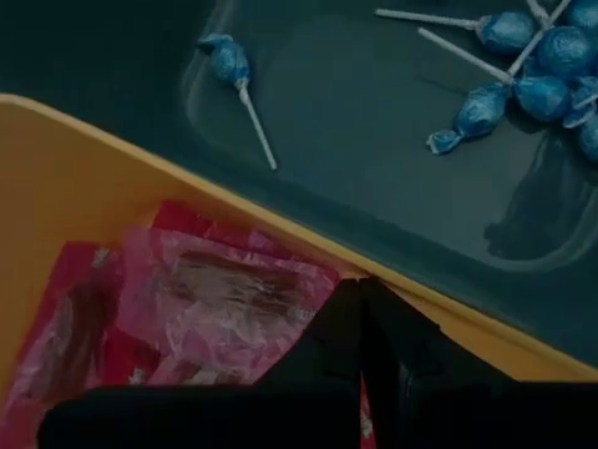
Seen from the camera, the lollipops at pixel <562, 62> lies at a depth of 19 centimetres.
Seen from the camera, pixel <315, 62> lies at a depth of 23 centimetres.
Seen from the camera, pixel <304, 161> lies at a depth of 23 centimetres.
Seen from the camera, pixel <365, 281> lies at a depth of 10 centimetres.
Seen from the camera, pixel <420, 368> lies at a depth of 6 centimetres.
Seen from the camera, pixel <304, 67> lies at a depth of 23 centimetres.
